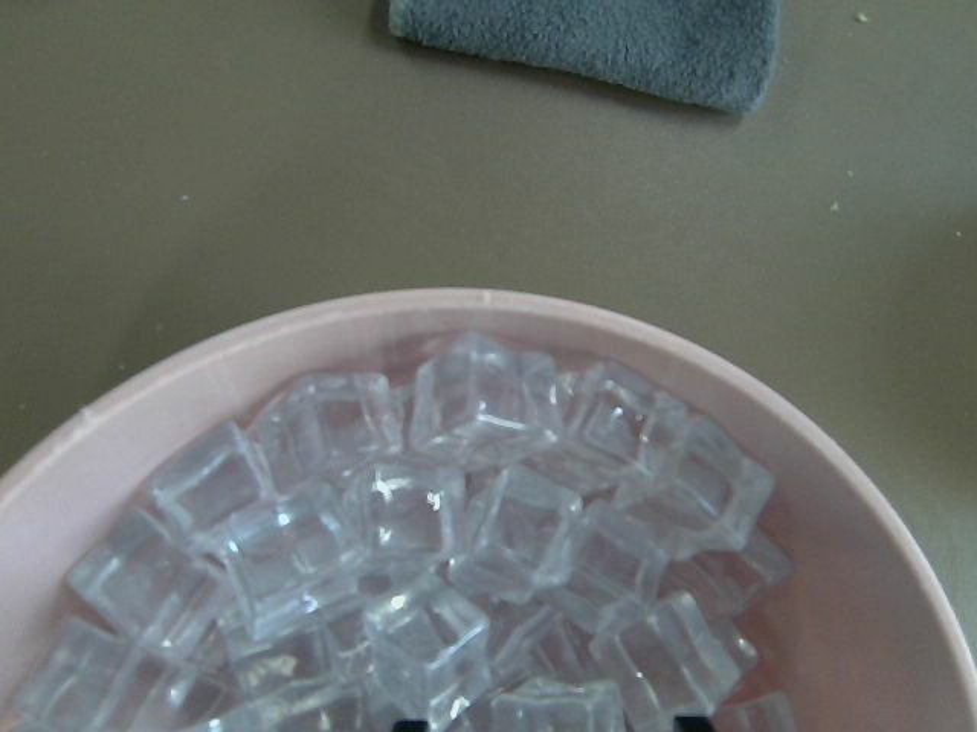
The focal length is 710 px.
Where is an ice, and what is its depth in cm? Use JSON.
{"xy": [157, 593], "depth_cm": 14.5}
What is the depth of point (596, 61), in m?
0.221
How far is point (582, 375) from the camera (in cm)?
14.4
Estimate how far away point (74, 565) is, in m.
0.136
